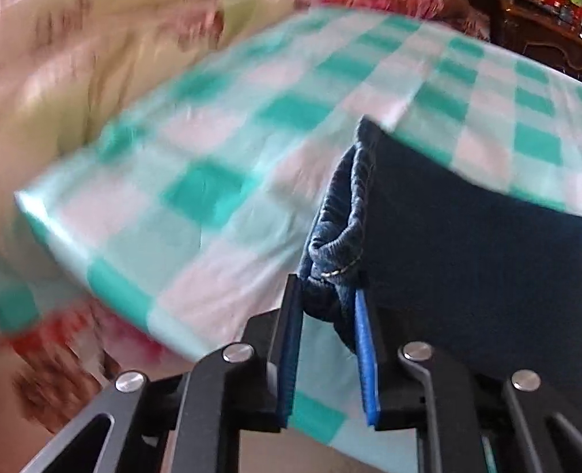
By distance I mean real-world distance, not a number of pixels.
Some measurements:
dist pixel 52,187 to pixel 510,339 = 13 inches.
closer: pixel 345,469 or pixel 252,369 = Pixel 252,369.
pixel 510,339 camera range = 6 inches.
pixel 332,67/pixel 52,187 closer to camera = Pixel 52,187.
